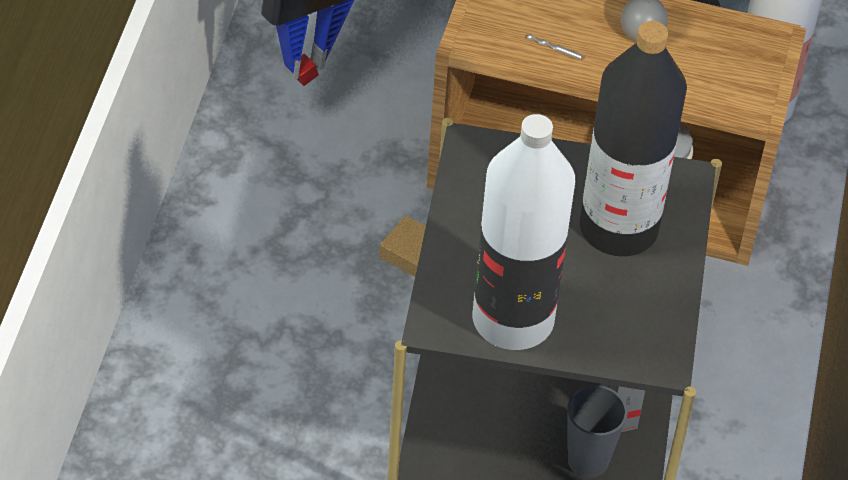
Input: is the cube located at (307,70) more distant from the lens than the bottle located at (633,146)
(yes/no)
Output: yes
Input: is the point at (556,178) more distant from the lens than the ball located at (641,14)
(yes/no)
Output: no
Input: is the point at (407,241) more distant from the lens than the point at (682,405)
(yes/no)
Output: yes
Input: What depth would a depth sensor at the camera report for the point at (665,411)?
Output: about 2.82m
Input: What's the as-the-crow-flies distance from the point at (237,258) to the bottle located at (633,146)?
Output: about 0.69m
Input: depth of the point at (254,393)
Output: about 2.82m
Input: Estimate, in the real 3D scene, the distance from the point at (556,178) to the cube located at (307,70).
Output: about 0.72m
